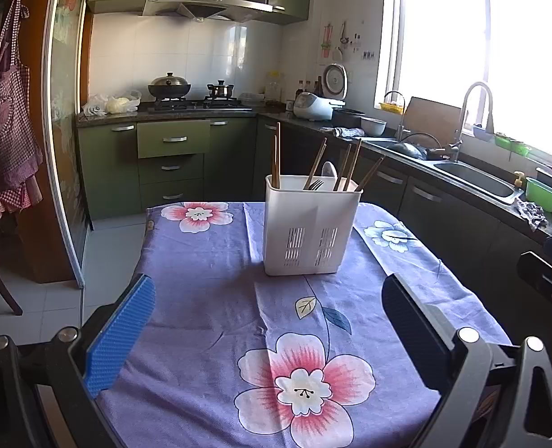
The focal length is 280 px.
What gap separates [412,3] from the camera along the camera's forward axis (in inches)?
48.05

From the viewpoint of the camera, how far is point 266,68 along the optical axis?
228.8 centimetres

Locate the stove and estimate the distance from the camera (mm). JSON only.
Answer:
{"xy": [194, 103], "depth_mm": 1775}

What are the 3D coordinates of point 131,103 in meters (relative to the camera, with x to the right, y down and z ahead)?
(-1.021, -0.838, 1.623)

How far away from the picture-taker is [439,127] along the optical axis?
123.7cm

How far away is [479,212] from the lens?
71.2cm

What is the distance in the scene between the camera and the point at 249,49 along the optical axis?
2118mm

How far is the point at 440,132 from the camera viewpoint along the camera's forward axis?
4.039ft

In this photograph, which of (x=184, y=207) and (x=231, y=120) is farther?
(x=231, y=120)

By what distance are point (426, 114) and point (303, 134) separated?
733 mm

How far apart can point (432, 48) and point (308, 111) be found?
926 millimetres

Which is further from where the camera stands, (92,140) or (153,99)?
(153,99)

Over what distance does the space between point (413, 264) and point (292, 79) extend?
215.4 cm

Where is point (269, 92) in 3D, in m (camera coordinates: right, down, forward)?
(-0.059, -1.201, 2.337)

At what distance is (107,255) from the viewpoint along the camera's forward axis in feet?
4.88

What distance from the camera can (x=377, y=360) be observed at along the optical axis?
1.039ft

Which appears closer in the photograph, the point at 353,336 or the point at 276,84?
the point at 353,336

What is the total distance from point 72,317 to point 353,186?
135.9 centimetres

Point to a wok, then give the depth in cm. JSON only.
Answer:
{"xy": [168, 85], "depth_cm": 160.9}
